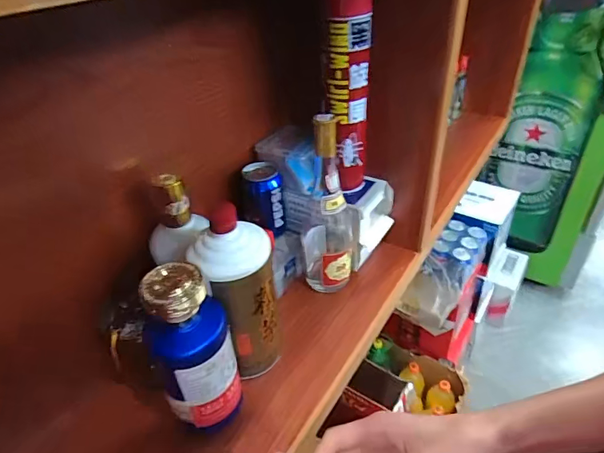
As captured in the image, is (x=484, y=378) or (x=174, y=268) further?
(x=484, y=378)

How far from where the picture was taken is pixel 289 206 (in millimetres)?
682

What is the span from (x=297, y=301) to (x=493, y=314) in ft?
4.849

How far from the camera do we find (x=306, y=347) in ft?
1.890

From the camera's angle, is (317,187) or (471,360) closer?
(317,187)

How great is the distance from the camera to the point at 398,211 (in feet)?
2.450

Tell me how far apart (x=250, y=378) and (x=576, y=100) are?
1.586 metres

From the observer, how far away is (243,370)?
1.717ft

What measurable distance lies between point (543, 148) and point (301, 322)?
4.889 ft

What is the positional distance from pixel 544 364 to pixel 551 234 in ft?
1.792

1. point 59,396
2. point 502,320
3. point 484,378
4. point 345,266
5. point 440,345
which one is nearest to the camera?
point 59,396

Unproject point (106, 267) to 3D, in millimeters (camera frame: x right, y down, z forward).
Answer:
(-244, 51, 512)

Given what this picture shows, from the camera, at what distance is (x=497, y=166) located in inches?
70.08

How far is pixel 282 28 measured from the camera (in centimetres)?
53.1

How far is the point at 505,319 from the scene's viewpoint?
183.1cm

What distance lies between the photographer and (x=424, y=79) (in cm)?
62.3

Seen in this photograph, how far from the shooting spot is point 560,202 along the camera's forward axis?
1.715m

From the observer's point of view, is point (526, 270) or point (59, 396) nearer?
point (59, 396)

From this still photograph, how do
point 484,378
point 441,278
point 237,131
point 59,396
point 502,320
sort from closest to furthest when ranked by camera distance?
point 59,396
point 237,131
point 441,278
point 484,378
point 502,320

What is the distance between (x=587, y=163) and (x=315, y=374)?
1.610 metres

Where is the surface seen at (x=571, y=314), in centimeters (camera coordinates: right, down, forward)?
(120.5, 39.4, 190.1)

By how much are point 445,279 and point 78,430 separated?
1071 mm

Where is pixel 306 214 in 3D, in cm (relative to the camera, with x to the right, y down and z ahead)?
(0.7, -2.0, 67.2)
